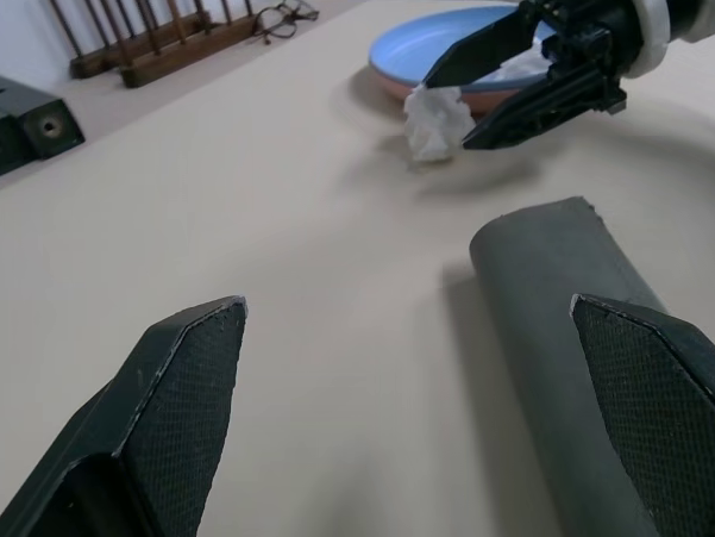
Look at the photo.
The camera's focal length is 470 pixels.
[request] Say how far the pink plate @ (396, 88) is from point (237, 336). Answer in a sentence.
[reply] The pink plate @ (396, 88) and point (237, 336) sit about 0.315m from each other.
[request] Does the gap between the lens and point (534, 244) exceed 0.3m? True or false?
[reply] False.
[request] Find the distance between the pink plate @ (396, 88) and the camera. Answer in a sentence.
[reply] The distance from the camera to the pink plate @ (396, 88) is 0.367m.
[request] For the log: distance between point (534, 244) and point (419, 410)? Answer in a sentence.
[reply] Measured point to point, point (534, 244) and point (419, 410) are 0.082m apart.
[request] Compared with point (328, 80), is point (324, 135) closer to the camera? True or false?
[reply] True.
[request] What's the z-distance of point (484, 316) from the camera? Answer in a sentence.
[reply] The depth of point (484, 316) is 0.207m.
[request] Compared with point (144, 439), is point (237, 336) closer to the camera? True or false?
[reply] False.
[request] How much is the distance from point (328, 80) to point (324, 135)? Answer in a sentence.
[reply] Going straight from point (328, 80) to point (324, 135) covers 0.119m.
